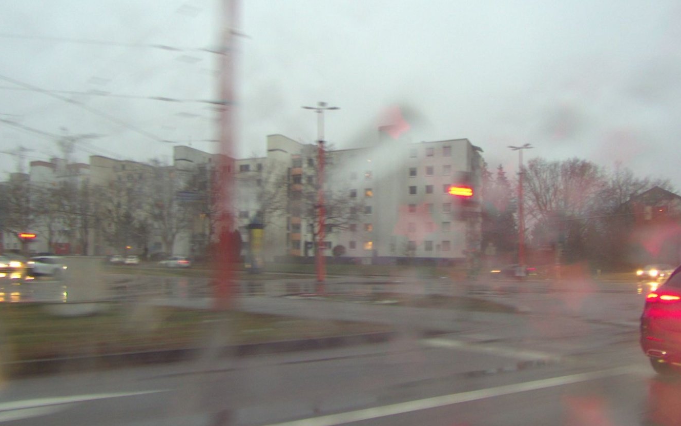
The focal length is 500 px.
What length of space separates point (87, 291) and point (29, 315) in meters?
1.52

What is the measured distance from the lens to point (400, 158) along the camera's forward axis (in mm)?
80883

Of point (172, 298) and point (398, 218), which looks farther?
point (398, 218)

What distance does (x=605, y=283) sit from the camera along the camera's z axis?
19.8 feet

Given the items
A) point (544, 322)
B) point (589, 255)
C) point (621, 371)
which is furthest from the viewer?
point (589, 255)

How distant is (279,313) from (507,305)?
7089 millimetres

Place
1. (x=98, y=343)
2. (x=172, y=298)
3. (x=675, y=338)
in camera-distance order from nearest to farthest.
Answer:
(x=675, y=338)
(x=98, y=343)
(x=172, y=298)

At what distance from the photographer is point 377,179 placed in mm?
78189

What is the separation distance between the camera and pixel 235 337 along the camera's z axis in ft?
24.5

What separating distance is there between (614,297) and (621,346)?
0.54 m

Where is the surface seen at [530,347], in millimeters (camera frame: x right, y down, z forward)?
(3114, 2138, 8367)

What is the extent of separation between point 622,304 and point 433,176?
74.3m

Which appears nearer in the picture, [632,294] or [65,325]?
[632,294]

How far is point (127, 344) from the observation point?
676cm

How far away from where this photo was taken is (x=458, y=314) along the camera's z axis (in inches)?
486

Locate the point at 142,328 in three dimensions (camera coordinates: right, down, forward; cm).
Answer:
(-337, 188, 828)

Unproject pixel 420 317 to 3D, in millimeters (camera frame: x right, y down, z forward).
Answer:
(1948, 2452, 12333)

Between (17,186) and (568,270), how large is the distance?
64.0 meters

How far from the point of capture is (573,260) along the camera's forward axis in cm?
6566

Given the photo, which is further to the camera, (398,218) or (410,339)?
(398,218)

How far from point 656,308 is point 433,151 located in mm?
75322

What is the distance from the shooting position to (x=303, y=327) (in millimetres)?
8744

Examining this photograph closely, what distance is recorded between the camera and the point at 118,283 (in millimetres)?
12303
